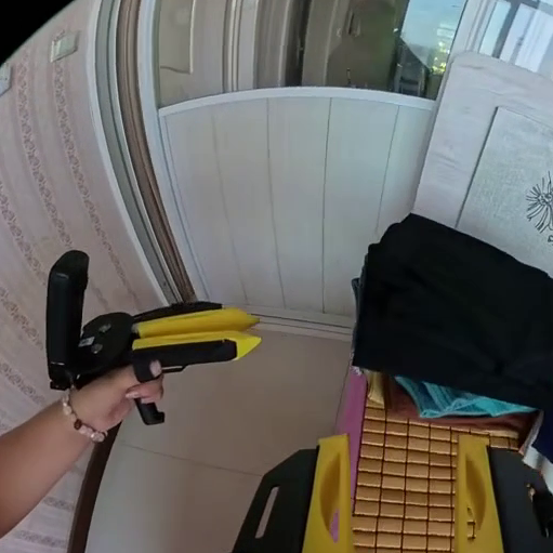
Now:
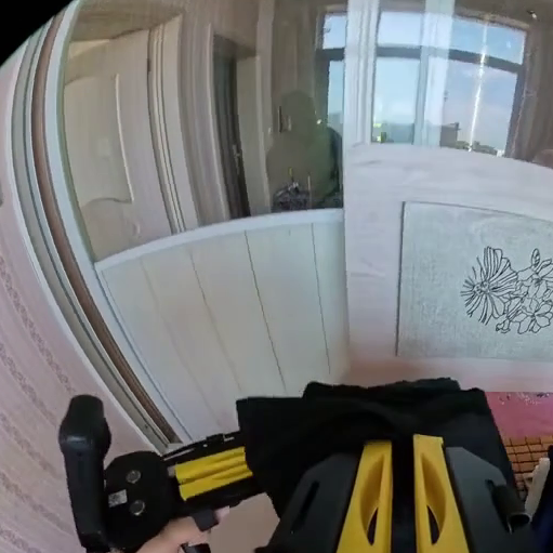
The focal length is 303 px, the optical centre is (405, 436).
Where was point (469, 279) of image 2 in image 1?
[536, 187]
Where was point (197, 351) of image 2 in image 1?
[243, 205]
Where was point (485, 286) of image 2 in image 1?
[549, 198]
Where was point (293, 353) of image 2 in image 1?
[341, 220]
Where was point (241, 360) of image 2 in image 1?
[286, 222]
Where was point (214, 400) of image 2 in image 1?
[245, 261]
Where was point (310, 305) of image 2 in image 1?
[373, 178]
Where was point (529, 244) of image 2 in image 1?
out of view
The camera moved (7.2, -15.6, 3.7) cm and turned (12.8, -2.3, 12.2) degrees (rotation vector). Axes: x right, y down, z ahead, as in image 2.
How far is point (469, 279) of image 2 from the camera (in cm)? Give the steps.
Match in image 1: (536, 187)
Lens distortion: too large to triangulate
Depth by eye ≈ 56.5 cm
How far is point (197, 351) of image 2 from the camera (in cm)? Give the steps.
Match in image 1: (243, 205)
Lens distortion: too large to triangulate
Depth by eye ≈ 84.2 cm
